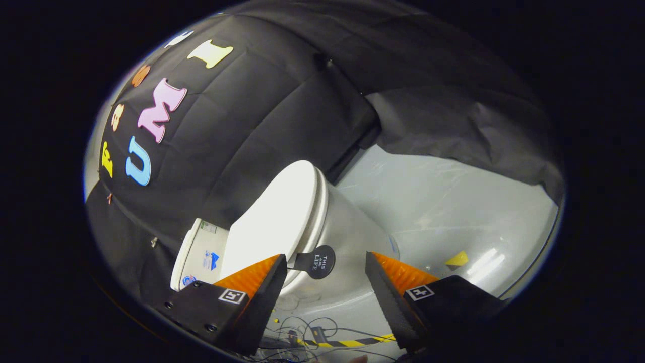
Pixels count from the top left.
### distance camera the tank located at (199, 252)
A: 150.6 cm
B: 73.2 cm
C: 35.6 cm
C

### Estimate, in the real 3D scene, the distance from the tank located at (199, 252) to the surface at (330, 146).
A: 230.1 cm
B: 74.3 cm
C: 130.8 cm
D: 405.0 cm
B

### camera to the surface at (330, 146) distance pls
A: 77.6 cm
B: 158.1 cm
A

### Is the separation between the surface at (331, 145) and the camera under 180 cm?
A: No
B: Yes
B

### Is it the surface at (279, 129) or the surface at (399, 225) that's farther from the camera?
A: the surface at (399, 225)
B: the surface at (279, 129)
B

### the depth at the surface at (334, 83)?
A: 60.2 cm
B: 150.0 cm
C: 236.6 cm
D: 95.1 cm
A

